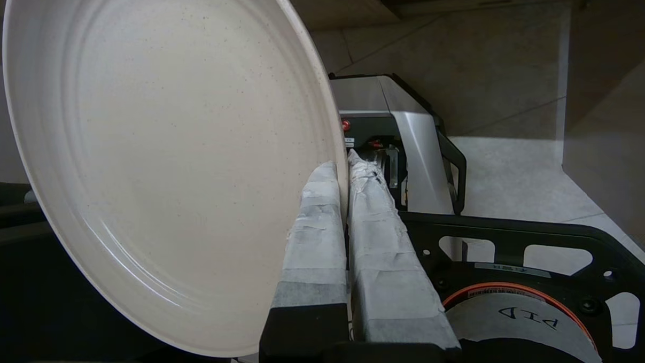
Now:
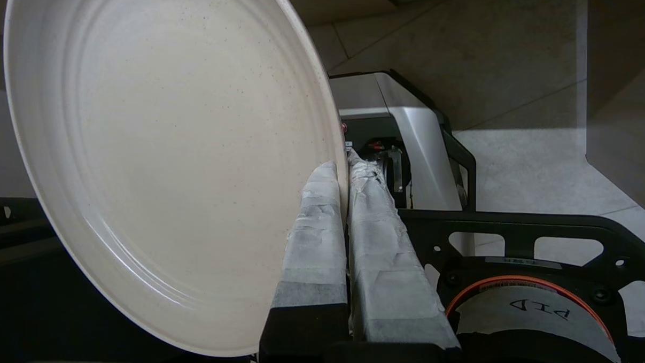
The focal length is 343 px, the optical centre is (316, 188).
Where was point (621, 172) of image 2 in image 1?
[589, 179]
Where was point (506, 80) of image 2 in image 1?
[496, 93]
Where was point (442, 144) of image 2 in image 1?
[437, 145]
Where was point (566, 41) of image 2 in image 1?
[550, 62]
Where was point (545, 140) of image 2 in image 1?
[527, 149]
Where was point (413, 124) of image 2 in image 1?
[411, 125]
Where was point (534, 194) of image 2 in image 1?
[515, 198]
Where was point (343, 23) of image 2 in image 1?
[350, 30]
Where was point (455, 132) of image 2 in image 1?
[449, 137]
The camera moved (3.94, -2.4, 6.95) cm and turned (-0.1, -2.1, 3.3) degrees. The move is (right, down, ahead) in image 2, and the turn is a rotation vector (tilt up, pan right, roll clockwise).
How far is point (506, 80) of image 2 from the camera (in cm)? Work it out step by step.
Match in image 1: (496, 93)
Lens distortion: small
Corrected for the turn = (496, 93) rotated by (0.1, 2.1, -3.3) degrees = (506, 80)
Disparity in x = 506 - 506 = 0 px, too small to triangulate
Depth: about 88.7 cm
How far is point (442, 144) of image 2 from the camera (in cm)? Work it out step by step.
Match in image 1: (437, 145)
Lens distortion: small
Corrected for the turn = (437, 145) rotated by (0.1, 2.1, -3.3) degrees = (449, 136)
Disparity in y = 136 - 144 = -8 px, too small to triangulate
Depth: about 79.6 cm
